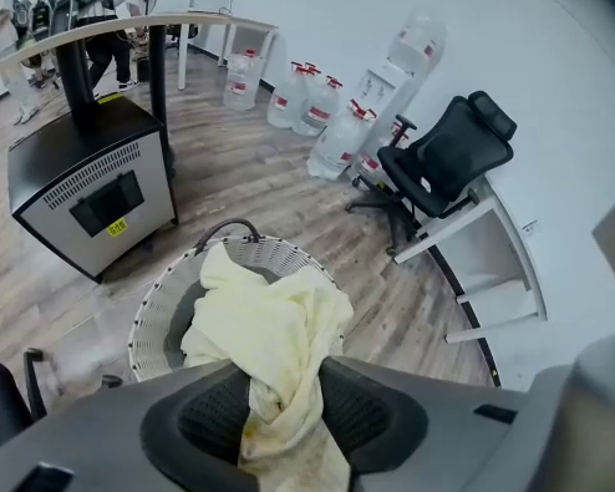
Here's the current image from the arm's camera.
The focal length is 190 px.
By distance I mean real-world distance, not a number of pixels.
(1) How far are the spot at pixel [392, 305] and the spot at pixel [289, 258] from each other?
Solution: roughly 93.0 centimetres
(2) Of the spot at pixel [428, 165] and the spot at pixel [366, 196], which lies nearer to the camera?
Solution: The spot at pixel [428, 165], I think.
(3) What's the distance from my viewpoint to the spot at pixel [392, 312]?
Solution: Around 111.6 centimetres.
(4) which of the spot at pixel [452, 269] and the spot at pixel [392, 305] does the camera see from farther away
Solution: It's the spot at pixel [452, 269].
